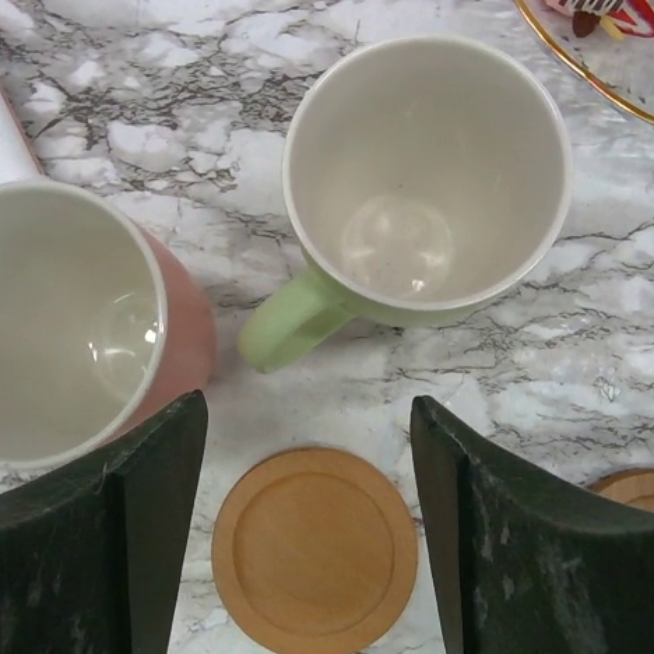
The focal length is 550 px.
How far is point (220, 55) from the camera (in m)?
0.265
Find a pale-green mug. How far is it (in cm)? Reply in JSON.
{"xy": [426, 161], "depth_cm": 21.8}
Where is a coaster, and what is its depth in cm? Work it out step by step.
Pixel: (315, 552)
Endpoints: (213, 554), (417, 554)
Size in the image = 417 - 213 = 204 px
True size ≈ 8.8 cm
Distance from the camera = focal length · true size / size in the image = 550 · 8.8 / 204 = 23.7 cm
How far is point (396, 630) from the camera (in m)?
0.238
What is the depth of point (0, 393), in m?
0.179
